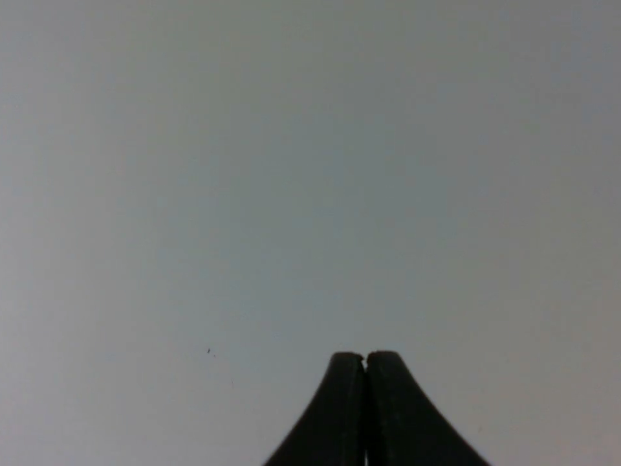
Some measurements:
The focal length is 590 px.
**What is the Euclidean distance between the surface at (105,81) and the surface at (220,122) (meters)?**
I get 0.111 m.

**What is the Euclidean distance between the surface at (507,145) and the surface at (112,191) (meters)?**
I get 0.349 m.

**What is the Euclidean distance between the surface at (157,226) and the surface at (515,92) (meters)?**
I get 0.332 m.

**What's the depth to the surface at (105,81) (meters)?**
Maybe 0.536 m.

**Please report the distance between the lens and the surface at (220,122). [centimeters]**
I'd estimate 52.4 cm.

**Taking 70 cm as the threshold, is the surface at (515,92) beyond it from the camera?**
No

